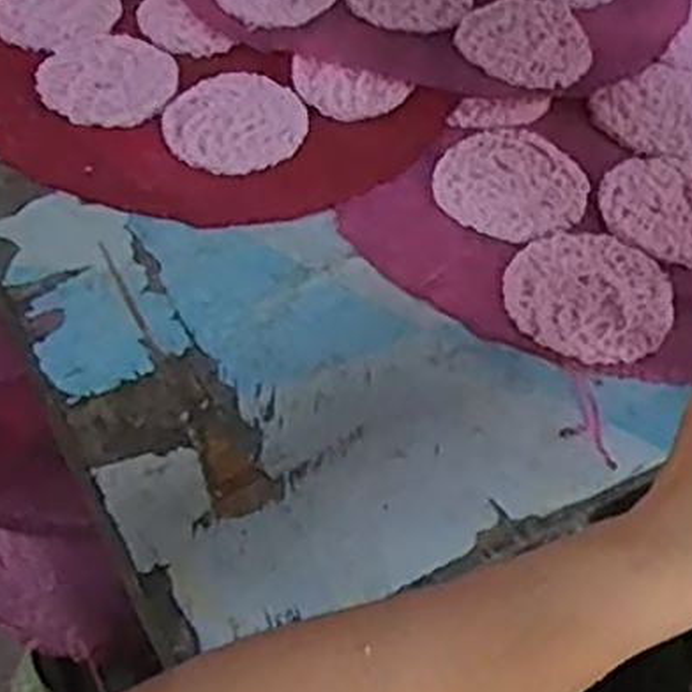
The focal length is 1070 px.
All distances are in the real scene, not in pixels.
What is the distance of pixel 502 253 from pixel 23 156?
0.868 feet

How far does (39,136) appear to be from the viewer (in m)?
0.59

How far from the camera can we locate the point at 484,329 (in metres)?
0.51

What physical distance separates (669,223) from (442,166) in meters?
0.12

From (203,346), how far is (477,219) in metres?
0.16

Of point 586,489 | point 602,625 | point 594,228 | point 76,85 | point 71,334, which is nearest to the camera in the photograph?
point 602,625

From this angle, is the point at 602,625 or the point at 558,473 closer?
the point at 602,625

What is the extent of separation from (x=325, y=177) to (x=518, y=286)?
4.99 inches

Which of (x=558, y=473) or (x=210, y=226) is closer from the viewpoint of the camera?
(x=558, y=473)

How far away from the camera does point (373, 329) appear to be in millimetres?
508

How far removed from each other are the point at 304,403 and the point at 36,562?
0.981ft

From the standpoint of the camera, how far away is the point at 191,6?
0.66 metres

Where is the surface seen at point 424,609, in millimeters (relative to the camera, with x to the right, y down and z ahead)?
(25, 84, 345)

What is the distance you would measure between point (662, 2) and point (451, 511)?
393 millimetres

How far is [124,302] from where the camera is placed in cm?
51.1

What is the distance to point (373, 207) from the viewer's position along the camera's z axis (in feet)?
1.84

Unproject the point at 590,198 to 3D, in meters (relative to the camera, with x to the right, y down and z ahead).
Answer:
(0.128, -0.077, 0.559)

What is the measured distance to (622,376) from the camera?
1.610ft

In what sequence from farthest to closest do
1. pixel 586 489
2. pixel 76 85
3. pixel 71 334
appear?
1. pixel 76 85
2. pixel 71 334
3. pixel 586 489

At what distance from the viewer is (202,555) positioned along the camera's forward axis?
42.8 cm

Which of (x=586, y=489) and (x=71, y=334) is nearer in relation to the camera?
(x=586, y=489)

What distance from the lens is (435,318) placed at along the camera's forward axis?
51.1 cm

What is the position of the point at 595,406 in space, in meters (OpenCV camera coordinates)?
(0.111, 0.027, 0.478)
